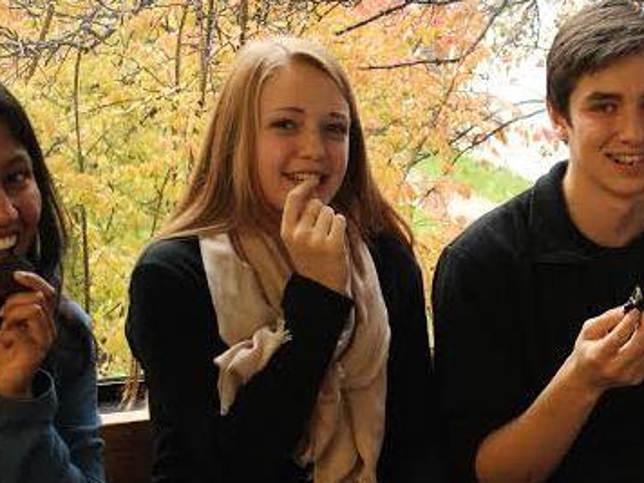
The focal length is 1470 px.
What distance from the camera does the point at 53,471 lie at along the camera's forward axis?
1750mm

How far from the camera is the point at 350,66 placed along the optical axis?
2.51 metres

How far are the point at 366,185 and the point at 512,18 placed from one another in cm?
62

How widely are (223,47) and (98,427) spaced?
78 cm

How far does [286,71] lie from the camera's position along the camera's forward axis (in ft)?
6.56

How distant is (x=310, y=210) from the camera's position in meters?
1.92

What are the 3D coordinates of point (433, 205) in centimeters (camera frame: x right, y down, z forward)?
(19, -6, 256)

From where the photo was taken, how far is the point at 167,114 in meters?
2.43

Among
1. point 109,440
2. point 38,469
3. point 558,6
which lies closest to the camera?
point 38,469

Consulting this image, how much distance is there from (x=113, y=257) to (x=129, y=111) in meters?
0.24

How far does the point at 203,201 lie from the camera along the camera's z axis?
205cm

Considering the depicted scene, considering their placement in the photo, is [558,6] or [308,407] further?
[558,6]

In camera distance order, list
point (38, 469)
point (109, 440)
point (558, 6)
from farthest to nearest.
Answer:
point (558, 6)
point (109, 440)
point (38, 469)

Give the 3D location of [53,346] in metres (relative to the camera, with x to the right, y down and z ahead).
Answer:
(-0.33, 0.13, 1.84)

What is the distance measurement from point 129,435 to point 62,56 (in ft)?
2.01

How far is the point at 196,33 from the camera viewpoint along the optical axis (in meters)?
2.44

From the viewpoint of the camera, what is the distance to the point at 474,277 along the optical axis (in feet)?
6.72

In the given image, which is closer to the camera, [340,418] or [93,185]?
[340,418]

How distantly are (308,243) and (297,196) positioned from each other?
7cm

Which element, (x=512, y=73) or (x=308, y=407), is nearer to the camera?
(x=308, y=407)

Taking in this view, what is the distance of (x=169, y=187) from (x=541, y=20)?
72 centimetres

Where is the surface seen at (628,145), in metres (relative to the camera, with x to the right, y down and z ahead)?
(0.42, -0.13, 2.00)

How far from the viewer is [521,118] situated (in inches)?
103
